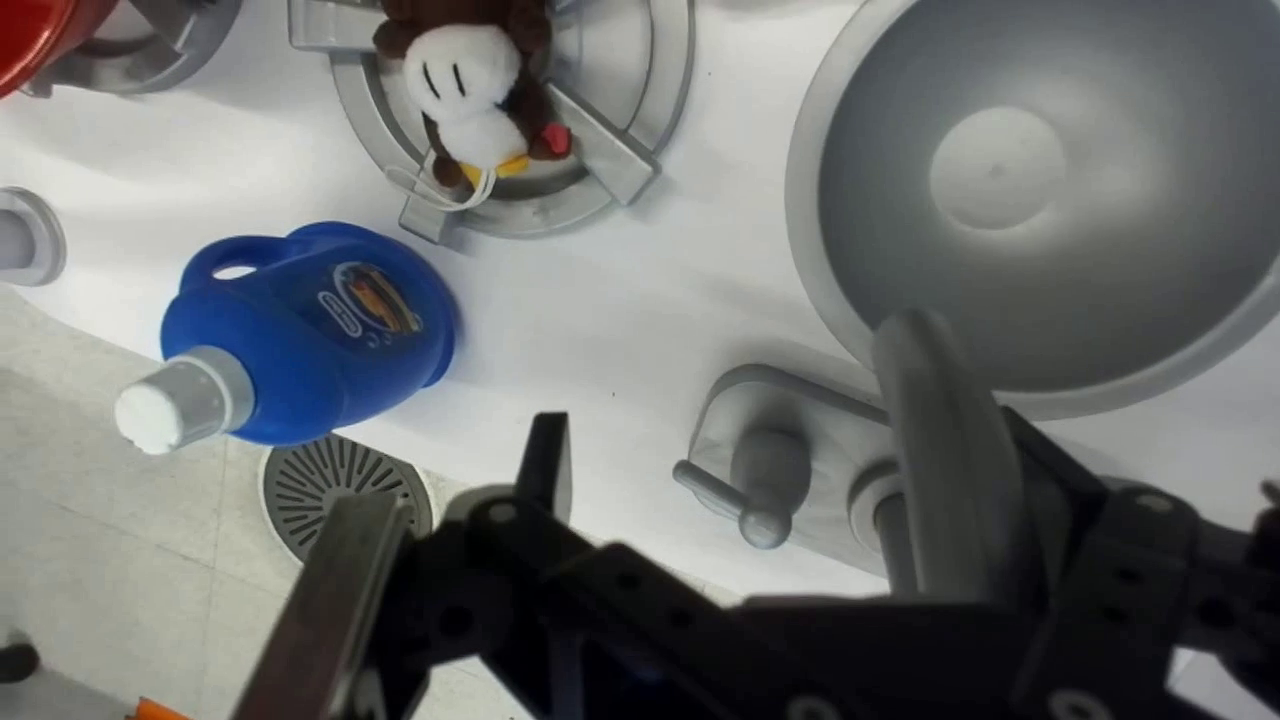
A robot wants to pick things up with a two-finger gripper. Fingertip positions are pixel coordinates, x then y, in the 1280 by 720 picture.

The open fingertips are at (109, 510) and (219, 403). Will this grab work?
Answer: No

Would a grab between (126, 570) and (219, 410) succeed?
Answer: No

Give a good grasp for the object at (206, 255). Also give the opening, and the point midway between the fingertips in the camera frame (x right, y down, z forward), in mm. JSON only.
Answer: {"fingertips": [[168, 247], [282, 488]], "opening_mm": 76, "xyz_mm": [-121, 3, 215]}

